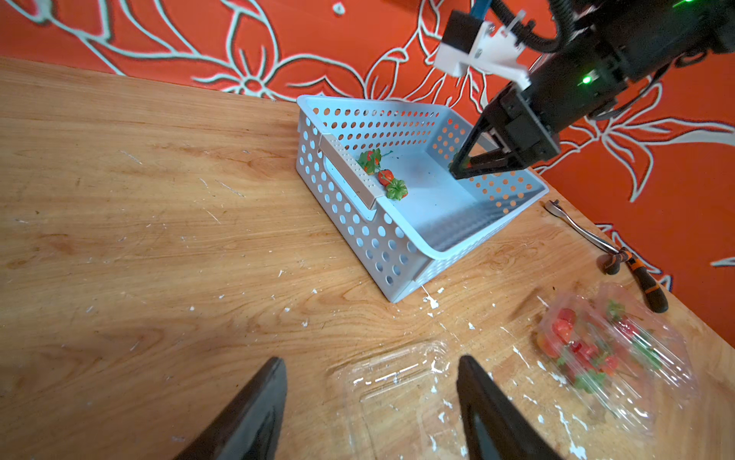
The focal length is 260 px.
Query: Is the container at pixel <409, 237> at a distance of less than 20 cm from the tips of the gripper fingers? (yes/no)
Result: yes
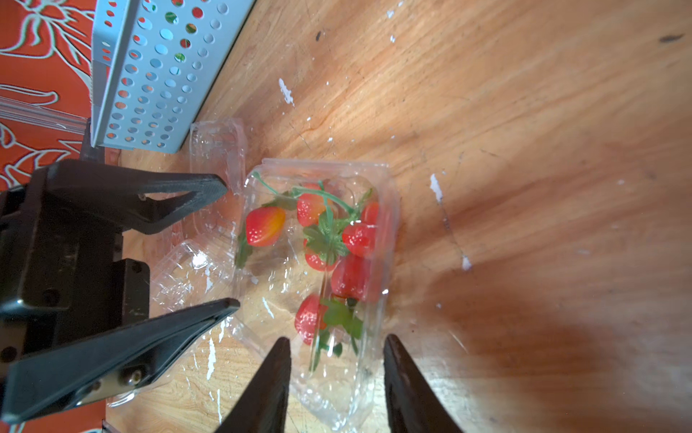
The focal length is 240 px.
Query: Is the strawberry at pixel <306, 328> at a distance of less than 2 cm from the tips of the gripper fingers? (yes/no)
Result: no
